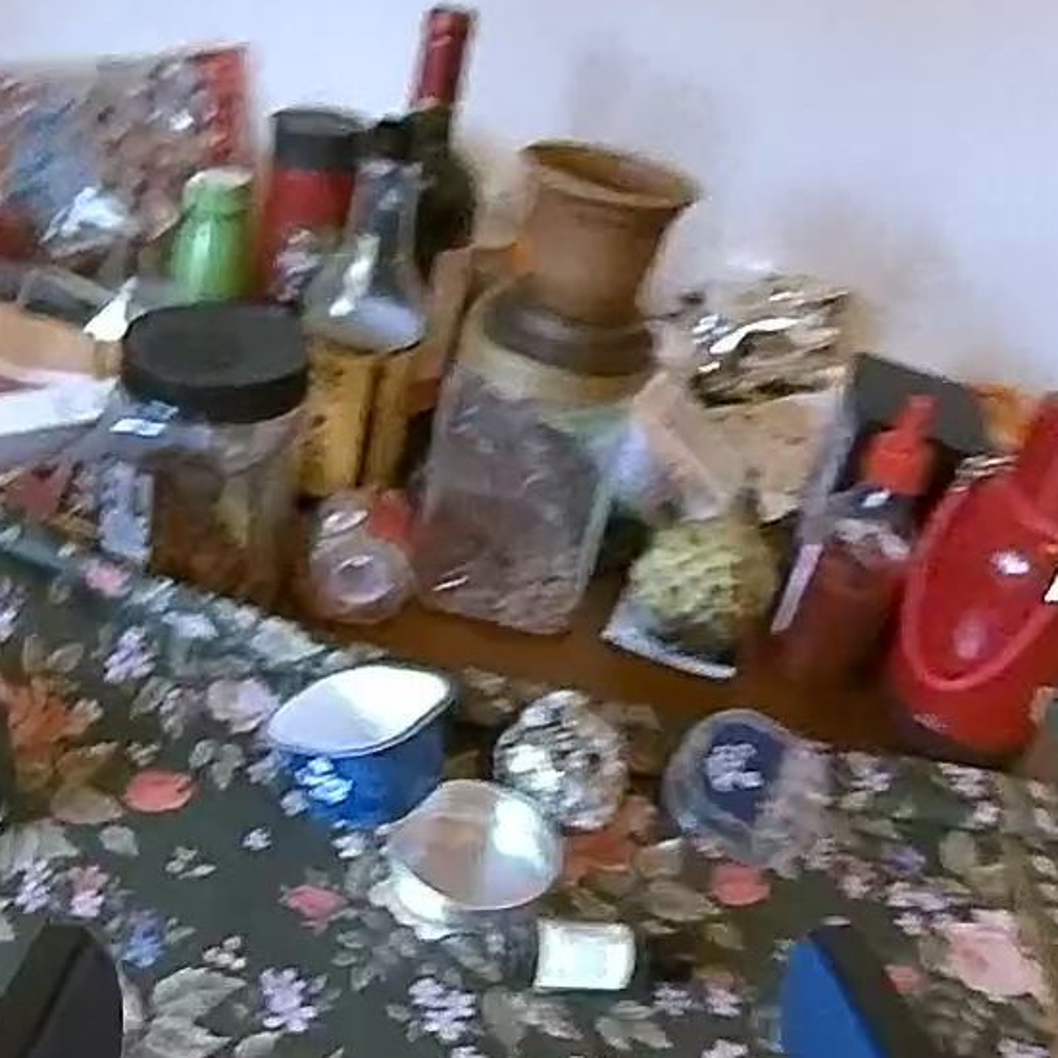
With x set to the red thermos's center column, would img[:, x:] contain the blue cup's center?
=> no
Tap the blue cup on its right side, camera view. Does the blue cup end up closer or farther, relative to the red thermos?
=> farther
